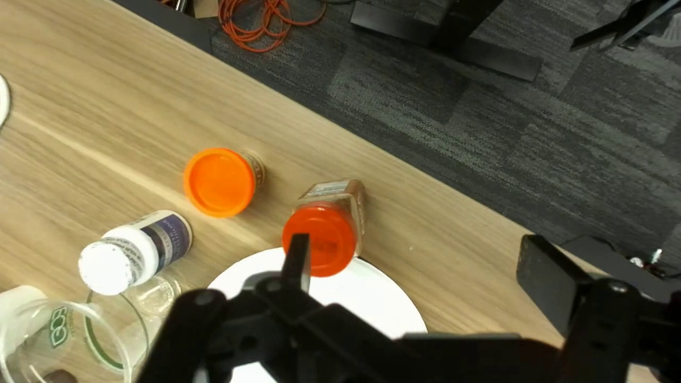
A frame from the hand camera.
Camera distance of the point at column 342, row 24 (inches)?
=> around 52.2in
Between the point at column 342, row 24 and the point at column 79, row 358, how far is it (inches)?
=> around 48.0in
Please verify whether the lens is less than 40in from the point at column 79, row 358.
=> yes
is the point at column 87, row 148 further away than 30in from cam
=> no
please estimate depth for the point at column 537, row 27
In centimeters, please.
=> around 126.0cm
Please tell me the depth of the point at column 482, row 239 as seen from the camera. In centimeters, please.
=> around 32.2cm
